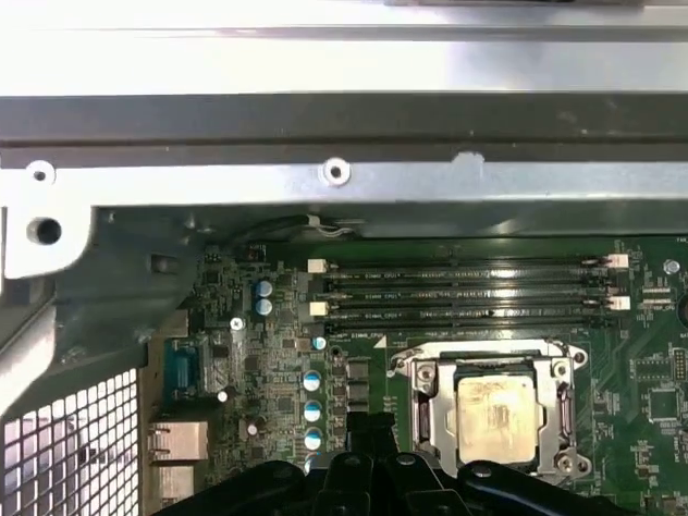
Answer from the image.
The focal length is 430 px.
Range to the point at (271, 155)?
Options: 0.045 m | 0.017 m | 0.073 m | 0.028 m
0.073 m
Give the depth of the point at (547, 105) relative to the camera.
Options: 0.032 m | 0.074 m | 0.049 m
0.074 m
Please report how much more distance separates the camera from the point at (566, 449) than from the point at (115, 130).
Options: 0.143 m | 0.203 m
0.143 m
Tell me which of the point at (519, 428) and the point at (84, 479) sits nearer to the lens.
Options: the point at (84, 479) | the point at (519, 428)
the point at (84, 479)
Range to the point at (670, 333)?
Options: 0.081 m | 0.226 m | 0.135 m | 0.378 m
0.226 m
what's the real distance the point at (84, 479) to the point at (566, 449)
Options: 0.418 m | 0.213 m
0.213 m
